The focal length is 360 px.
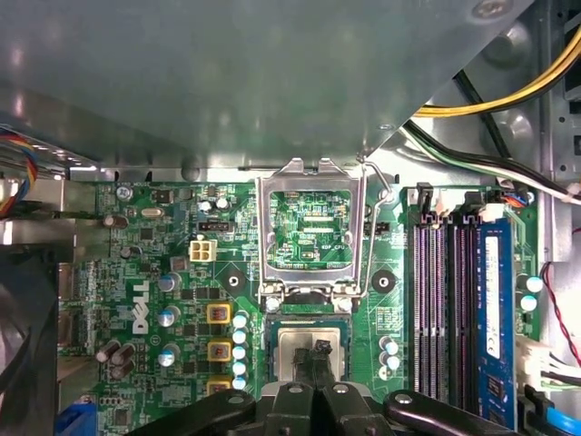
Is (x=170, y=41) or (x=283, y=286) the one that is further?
(x=283, y=286)

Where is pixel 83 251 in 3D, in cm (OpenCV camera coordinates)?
(-9.0, 1.2, 15.6)

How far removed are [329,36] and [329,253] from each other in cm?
12.8

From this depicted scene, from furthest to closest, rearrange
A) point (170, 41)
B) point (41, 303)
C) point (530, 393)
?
point (530, 393), point (41, 303), point (170, 41)

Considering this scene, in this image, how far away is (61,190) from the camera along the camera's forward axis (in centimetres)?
15.3

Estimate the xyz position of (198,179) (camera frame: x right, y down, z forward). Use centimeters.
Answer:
(-4.7, -2.2, 18.5)

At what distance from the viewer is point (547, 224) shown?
18.9 cm

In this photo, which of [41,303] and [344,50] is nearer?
[344,50]

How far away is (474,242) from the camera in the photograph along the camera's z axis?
174 mm

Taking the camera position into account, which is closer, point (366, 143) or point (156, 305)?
point (366, 143)

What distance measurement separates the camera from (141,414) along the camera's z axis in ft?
0.579

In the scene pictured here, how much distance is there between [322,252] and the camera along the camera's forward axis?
18.1 cm

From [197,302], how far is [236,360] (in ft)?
0.112

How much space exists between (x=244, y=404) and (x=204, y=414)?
0.037 feet

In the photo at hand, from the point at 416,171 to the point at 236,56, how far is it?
143 mm

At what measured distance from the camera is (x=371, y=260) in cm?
18.1

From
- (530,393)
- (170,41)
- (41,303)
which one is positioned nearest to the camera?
(170,41)

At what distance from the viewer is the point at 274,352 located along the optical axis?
0.571 feet

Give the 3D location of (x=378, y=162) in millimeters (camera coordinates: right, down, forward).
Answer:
(48, -33, 193)

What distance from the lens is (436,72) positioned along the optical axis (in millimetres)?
77

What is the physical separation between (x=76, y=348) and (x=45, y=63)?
0.150 meters

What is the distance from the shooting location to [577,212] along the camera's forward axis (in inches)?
7.68

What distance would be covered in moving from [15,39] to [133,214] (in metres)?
0.122
